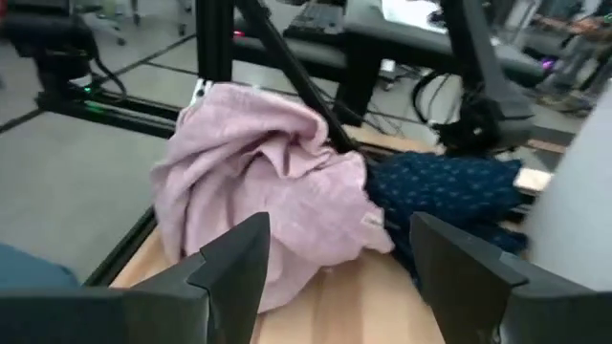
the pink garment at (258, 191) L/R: left
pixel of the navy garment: (445, 191)
